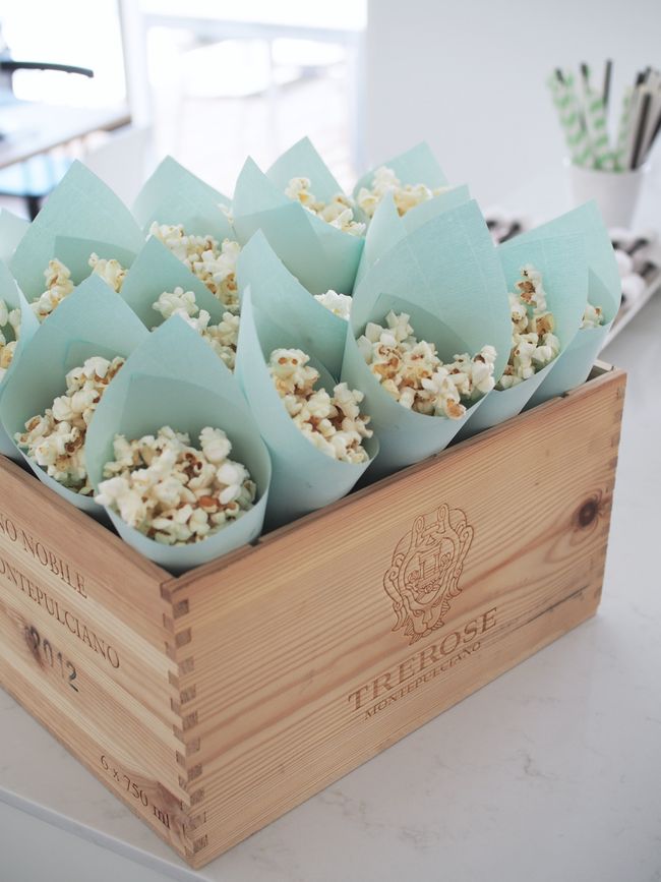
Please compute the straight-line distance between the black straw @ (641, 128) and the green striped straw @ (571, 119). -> 9.4 cm.
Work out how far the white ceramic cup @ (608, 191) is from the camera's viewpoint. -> 178.5 cm.
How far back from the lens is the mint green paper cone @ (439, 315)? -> 98.4 cm.
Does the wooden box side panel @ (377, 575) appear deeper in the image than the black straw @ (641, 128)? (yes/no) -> No.
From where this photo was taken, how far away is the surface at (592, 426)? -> 105.3 cm.
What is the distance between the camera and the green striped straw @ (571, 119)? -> 179.8 cm.
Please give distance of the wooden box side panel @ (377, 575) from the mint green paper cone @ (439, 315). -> 16.5 cm.
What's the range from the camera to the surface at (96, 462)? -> 90.9 cm.
